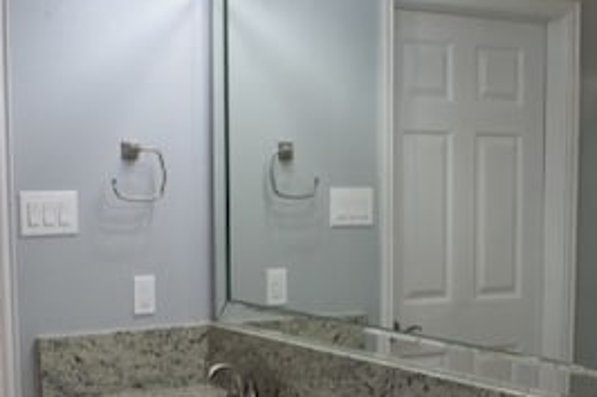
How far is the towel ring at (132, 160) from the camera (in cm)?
337.5
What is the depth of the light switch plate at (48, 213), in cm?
324.6
